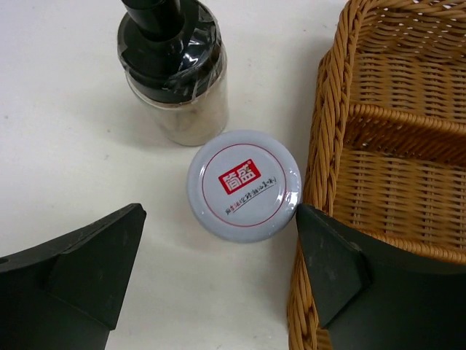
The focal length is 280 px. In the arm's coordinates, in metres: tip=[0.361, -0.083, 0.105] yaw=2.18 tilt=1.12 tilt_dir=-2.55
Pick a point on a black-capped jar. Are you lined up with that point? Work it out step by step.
Black-capped jar: at (173, 69)
Where the gripper would land if it went straight down: (218, 210)
Error right in the image ≈ -0.024 m
Error up in the image ≈ 0.072 m
Image right, in the arm's axes = (cos(yaw), sin(yaw)) = (cos(2.18), sin(2.18)) = (-0.572, 0.820)
Image up, in the arm's axes = (-sin(yaw), cos(yaw)) = (-0.820, -0.572)
Move = error right * image right + error up * image up = -0.024 * (-0.572, 0.820) + 0.072 * (-0.820, -0.572) = (-0.045, -0.061) m
New position = tip + move = (0.361, -0.083) + (-0.045, -0.061) = (0.316, -0.144) m
Length of the move = sqrt((-0.045)^2 + (-0.061)^2) = 0.076 m
Lined up (within 0.02 m)? 0.076 >= 0.02, so no
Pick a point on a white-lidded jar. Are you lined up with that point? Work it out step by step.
White-lidded jar: at (244, 186)
Where the gripper would land if it went straight down: (218, 210)
Error right in the image ≈ 0.014 m
Error up in the image ≈ 0.012 m
Image right, in the arm's axes = (cos(yaw), sin(yaw)) = (cos(2.18), sin(2.18)) = (-0.572, 0.820)
Image up, in the arm's axes = (-sin(yaw), cos(yaw)) = (-0.820, -0.572)
Move = error right * image right + error up * image up = 0.014 * (-0.572, 0.820) + 0.012 * (-0.820, -0.572) = (-0.018, 0.005) m
New position = tip + move = (0.361, -0.083) + (-0.018, 0.005) = (0.343, -0.078) m
Length of the move = sqrt((-0.018)^2 + 0.005^2) = 0.019 m
Lined up (within 0.02 m)? 0.019 < 0.02, so yes
